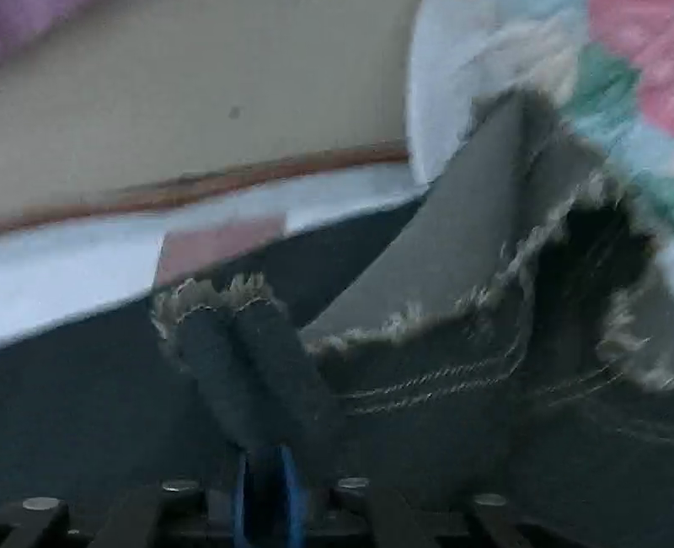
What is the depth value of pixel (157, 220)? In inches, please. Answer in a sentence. Pixel (157, 220) is at a depth of 13.1 in.
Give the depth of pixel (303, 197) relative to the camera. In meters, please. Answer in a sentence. The distance from the camera to pixel (303, 197) is 0.327 m.
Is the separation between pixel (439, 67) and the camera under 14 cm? No
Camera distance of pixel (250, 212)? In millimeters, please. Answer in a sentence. Relative to the camera, pixel (250, 212) sits at a depth of 324 mm.
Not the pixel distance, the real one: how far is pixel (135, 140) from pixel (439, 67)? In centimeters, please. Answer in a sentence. The real-world distance between pixel (135, 140) and pixel (439, 67) is approximately 17.6 cm.
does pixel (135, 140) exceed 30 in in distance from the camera No
